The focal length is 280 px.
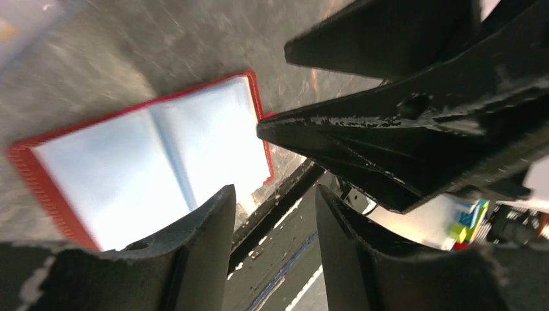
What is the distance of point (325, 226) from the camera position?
0.382 feet

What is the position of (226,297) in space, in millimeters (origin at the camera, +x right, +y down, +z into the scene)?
(-53, 139, 277)

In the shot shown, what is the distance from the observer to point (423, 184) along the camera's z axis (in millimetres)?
110

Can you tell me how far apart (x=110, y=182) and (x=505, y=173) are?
19.6 cm

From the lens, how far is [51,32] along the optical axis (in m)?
0.145

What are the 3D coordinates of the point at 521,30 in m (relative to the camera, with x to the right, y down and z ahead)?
(0.054, -0.028, 0.062)

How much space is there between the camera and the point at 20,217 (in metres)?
0.158

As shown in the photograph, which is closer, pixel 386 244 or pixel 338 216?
pixel 386 244

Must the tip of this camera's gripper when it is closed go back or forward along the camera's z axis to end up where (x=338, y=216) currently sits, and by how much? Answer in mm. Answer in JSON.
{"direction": "back", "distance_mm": 49}

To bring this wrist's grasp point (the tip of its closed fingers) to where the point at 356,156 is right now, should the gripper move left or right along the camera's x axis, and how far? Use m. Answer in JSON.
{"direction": "right", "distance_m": 0.034}

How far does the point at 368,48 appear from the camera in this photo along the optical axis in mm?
147

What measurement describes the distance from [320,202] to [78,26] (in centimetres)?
15.9

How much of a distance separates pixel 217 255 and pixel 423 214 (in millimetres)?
550

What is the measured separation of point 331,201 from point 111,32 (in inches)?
6.13

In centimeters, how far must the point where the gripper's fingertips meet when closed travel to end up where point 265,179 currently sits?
11.5

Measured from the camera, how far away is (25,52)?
0.463 feet

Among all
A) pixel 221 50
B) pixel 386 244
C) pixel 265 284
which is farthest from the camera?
pixel 265 284

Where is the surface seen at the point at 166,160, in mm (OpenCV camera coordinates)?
(-78, 2, 194)

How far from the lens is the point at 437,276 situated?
4.2 cm

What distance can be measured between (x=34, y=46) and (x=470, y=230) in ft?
2.826

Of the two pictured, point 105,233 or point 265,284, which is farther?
point 265,284

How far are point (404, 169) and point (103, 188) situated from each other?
0.561 feet

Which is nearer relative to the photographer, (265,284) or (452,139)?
(452,139)

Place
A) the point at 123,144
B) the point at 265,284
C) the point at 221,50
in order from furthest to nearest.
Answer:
the point at 265,284
the point at 221,50
the point at 123,144

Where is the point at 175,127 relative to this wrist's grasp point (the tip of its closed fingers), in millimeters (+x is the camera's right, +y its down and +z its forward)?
(-68, -38, 39)

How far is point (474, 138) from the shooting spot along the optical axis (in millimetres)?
81

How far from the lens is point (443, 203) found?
611 mm
